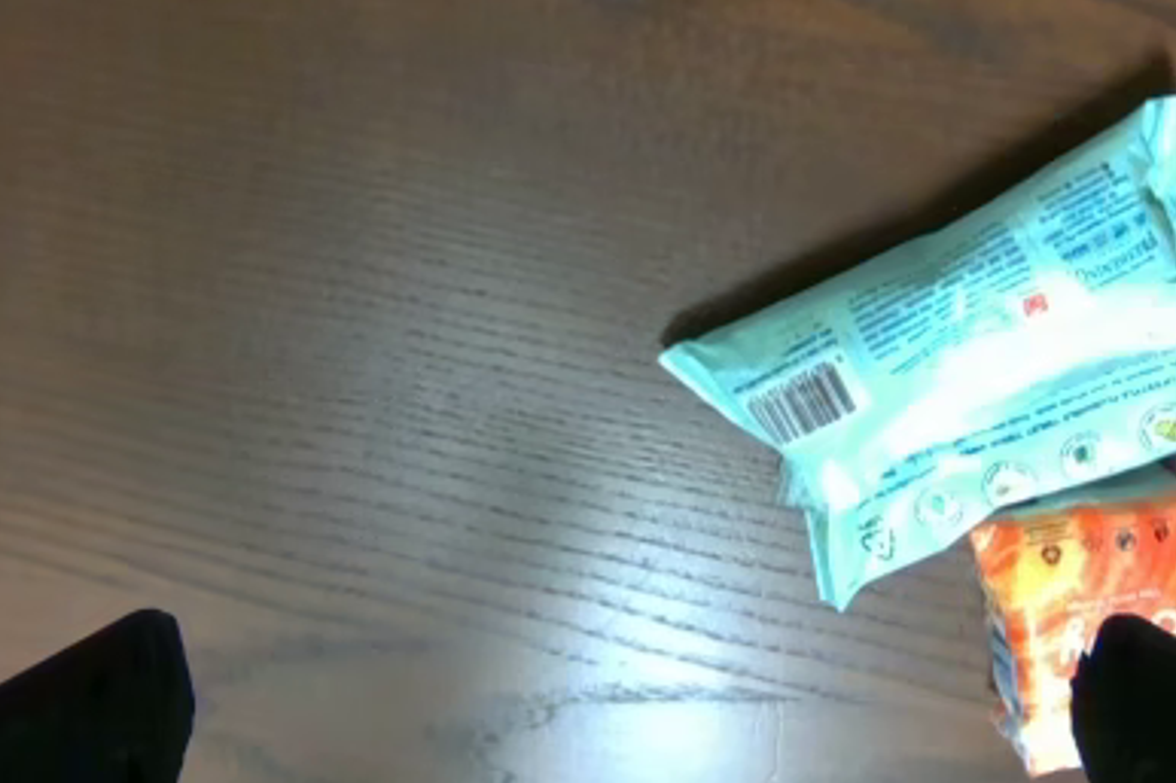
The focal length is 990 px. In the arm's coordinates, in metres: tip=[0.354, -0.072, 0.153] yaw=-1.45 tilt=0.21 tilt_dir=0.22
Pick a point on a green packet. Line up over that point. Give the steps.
Green packet: at (1013, 361)
Spot straight below the gripper: (632, 293)
Error right in the picture ~ 0.089 m
Error up in the picture ~ -0.009 m
Picture right, in the arm's axes = (cos(yaw), sin(yaw)) = (cos(-1.45), sin(-1.45)) = (0.121, -0.993)
Picture up, in the arm's axes = (-sin(yaw), cos(yaw)) = (0.993, 0.121)
Move = error right * picture right + error up * picture up = 0.089 * (0.121, -0.993) + (-0.009) * (0.993, 0.121) = (0.002, -0.089) m
Goal = tip + move = (0.354, -0.072) + (0.002, -0.089) = (0.356, -0.161) m
Length of the move = sqrt(0.002**2 + (-0.089)**2) = 0.089 m
Lined up already (within 0.02 m)? 0.089 >= 0.02, so no
